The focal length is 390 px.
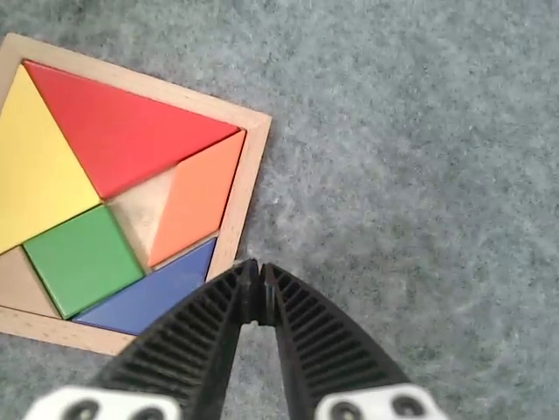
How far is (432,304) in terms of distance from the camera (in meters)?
0.203

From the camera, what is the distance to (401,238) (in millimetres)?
203

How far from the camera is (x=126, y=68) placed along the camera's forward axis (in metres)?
0.178

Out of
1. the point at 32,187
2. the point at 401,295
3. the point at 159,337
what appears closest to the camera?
the point at 159,337

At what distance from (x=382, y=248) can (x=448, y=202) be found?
0.046 metres

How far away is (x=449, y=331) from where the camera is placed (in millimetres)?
202

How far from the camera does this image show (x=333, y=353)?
3.56 inches

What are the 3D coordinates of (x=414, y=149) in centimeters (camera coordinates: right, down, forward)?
(6.8, -3.3, 21.2)

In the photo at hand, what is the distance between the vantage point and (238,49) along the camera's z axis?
19.9cm

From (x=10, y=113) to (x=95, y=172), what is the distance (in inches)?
1.67

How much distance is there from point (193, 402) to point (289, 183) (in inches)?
5.14

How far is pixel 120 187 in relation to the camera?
0.564 feet

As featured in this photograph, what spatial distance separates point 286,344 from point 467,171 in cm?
16.6

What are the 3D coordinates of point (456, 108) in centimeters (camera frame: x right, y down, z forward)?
(9.4, -5.6, 22.0)

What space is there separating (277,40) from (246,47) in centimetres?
1.7

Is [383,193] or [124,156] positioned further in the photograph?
[383,193]

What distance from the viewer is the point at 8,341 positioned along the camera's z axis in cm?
16.5

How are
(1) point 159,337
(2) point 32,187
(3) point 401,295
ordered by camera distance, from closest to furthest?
(1) point 159,337 < (2) point 32,187 < (3) point 401,295

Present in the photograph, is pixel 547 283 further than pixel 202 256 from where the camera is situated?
Yes

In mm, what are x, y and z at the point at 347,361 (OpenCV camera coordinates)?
(13, 34, 88)

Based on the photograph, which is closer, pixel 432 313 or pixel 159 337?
pixel 159 337

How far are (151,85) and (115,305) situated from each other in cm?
9.8

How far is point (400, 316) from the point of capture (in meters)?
0.198
